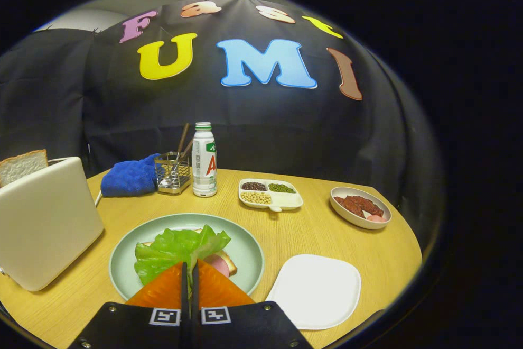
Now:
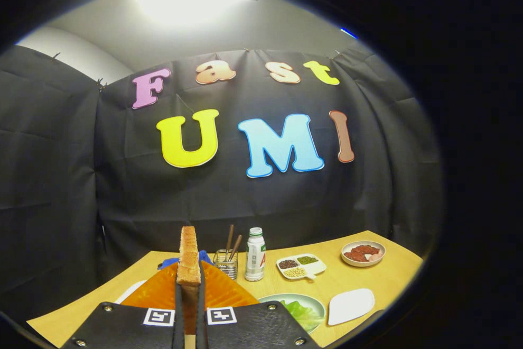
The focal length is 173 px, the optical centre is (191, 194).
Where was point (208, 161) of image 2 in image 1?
[182, 72]
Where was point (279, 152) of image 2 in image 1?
[260, 65]
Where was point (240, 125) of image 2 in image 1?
[219, 43]
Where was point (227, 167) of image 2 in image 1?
[202, 79]
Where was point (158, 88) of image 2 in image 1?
[144, 25]
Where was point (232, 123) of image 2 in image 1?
[212, 44]
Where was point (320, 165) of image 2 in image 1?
[313, 85]
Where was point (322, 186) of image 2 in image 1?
[315, 111]
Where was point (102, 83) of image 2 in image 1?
[96, 31]
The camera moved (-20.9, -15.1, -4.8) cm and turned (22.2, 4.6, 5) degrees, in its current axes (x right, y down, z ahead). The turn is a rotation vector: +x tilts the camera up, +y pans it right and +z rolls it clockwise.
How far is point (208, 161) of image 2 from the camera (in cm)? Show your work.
Match in image 1: (182, 72)
Lens distortion: too large to triangulate
Estimated depth ≈ 77.8 cm
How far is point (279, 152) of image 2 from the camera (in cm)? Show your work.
Match in image 1: (260, 65)
Lens distortion: too large to triangulate
Estimated depth ≈ 66.5 cm
